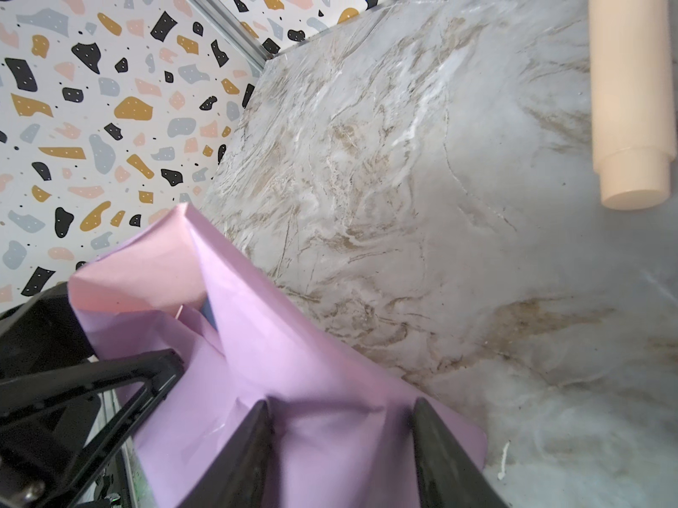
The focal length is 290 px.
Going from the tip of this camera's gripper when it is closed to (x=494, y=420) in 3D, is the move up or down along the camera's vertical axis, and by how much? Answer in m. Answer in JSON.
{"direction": "down", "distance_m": 0.040}

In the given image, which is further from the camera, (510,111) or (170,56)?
(170,56)

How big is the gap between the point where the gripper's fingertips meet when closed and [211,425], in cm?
6.3

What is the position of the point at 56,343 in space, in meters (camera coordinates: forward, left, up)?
(0.171, 0.167, -0.050)

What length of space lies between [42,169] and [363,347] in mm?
626

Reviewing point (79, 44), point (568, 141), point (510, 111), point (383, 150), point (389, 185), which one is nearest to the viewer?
point (568, 141)

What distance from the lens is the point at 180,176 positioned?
2.058 ft

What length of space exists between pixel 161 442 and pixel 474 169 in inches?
9.95

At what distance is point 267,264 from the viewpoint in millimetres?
366

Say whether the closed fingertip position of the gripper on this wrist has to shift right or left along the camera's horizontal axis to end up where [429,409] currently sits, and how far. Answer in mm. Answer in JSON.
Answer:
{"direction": "right", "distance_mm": 27}

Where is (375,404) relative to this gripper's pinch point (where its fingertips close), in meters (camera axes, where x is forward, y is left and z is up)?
(-0.015, -0.010, 0.010)

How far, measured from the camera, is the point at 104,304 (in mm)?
139

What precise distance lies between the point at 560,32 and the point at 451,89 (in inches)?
3.26

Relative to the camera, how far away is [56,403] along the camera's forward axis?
0.386 feet

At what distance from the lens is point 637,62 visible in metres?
0.148

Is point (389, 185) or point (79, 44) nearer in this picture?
point (389, 185)

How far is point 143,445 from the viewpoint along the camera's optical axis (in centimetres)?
13.4

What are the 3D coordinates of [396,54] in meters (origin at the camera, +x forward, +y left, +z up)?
(0.336, -0.069, 0.222)

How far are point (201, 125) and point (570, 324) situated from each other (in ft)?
2.331

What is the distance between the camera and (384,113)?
1.034 ft

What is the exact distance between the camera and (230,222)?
478 mm

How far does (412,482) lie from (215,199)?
1.846 feet

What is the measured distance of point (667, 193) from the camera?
5.32 inches

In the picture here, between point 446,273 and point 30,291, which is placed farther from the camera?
point 30,291

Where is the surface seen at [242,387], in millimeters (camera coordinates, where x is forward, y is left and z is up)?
(103, 35, -45)

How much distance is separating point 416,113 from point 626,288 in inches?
8.49

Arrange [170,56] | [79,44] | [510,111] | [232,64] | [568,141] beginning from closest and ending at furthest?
[568,141]
[510,111]
[79,44]
[170,56]
[232,64]
